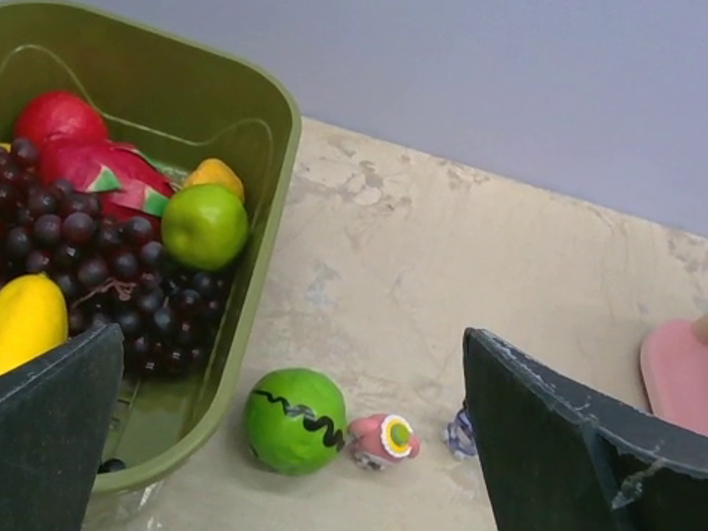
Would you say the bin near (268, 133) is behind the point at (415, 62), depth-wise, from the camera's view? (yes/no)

no

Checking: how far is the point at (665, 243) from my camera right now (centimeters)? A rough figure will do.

86 centimeters

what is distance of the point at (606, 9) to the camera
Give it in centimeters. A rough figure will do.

64 centimeters

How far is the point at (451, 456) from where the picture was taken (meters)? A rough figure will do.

0.54 meters

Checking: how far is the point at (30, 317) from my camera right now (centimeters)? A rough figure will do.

34 centimeters

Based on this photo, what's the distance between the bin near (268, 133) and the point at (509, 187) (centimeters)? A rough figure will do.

41 centimeters

